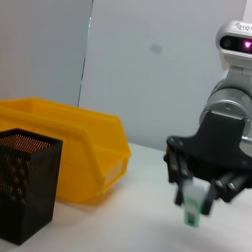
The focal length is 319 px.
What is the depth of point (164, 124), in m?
0.916
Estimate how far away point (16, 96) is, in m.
0.682
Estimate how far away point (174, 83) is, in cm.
88.8
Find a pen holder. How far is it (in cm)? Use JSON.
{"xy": [16, 183], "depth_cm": 35.1}
